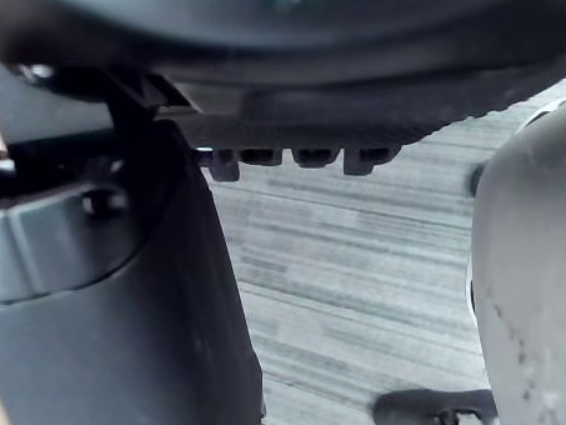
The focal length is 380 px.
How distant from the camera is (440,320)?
539mm

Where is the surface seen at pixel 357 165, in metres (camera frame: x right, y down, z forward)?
(0.023, -0.014, 0.118)

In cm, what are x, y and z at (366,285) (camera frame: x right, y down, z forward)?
(12.7, 11.1, 57.0)

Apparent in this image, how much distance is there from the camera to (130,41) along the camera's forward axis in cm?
4.3

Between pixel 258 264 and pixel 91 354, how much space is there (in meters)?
0.584

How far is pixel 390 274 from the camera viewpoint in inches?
22.04

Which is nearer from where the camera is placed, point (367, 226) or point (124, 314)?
point (124, 314)

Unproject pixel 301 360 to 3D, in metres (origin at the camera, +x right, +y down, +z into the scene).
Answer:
(0.031, 0.243, 0.603)

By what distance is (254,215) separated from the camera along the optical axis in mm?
628

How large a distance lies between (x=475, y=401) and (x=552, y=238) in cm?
50.9

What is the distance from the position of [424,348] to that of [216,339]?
0.559m

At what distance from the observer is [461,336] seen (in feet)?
1.743

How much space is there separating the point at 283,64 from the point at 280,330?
60.7 cm

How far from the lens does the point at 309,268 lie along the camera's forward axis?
599 mm

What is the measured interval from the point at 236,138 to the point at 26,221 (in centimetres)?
5.3

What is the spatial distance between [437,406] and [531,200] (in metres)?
0.504

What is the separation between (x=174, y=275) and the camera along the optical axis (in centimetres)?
5.4

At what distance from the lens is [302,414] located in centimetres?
60.3

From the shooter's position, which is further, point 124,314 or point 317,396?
point 317,396

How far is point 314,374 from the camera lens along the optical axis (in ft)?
1.959
